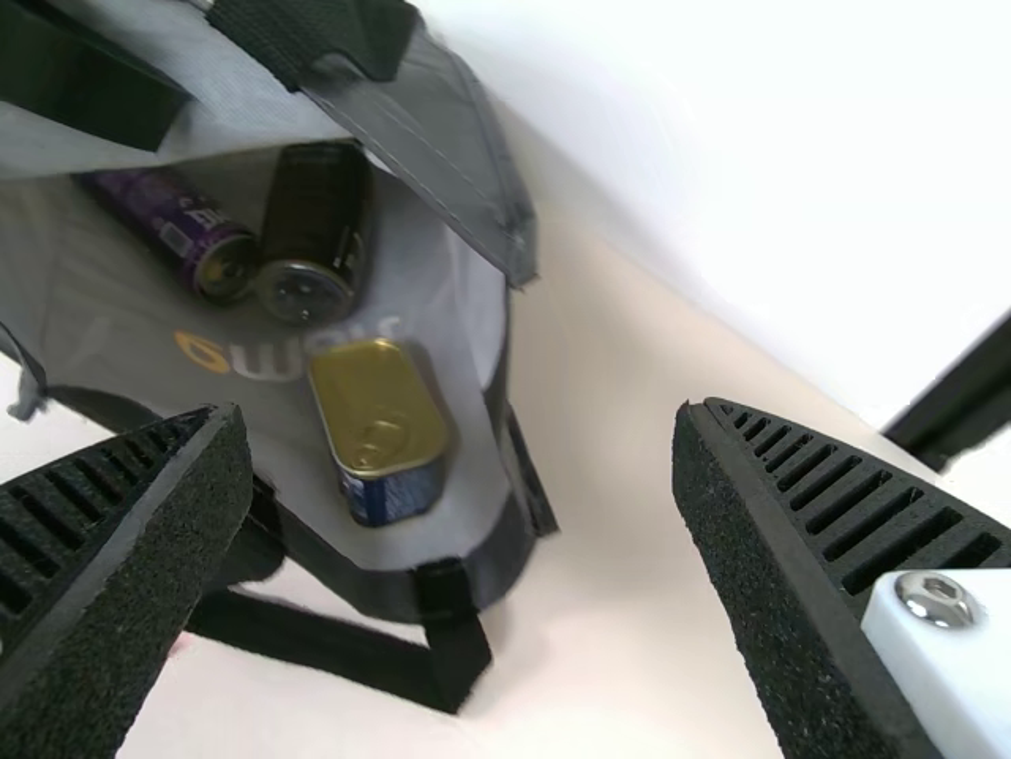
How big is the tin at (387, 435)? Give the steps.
Real size ≈ 10.3 cm
Edge pixels: (361, 341), (410, 516)
Size in the image = √((410 − 361)² + (516 − 341)²) = 182 px
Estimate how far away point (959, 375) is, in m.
0.338
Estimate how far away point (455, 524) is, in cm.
33.3
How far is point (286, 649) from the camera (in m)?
0.307
